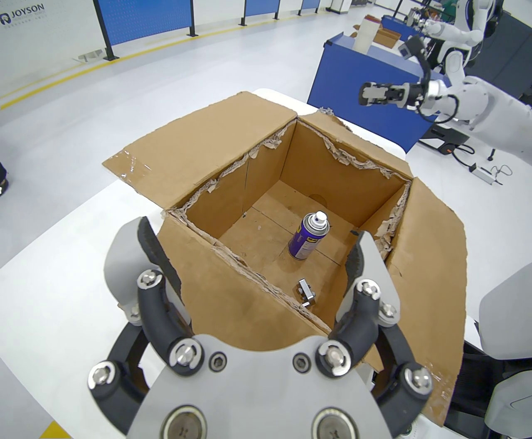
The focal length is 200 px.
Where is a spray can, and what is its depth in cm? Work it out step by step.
Position in the image: (313, 229)
Endpoints: (298, 228), (319, 241)
Size in pixels = √((319 − 298)² + (241 − 228)²) = 25 px
Actual size ≈ 3.9 cm
Distance from the camera = focal length × actual size / size in pixels = 200 × 3.9 / 25 = 31.2 cm
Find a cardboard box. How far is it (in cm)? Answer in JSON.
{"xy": [235, 173], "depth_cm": 28.7}
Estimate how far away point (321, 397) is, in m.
0.050
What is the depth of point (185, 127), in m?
0.286
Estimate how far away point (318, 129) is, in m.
0.359
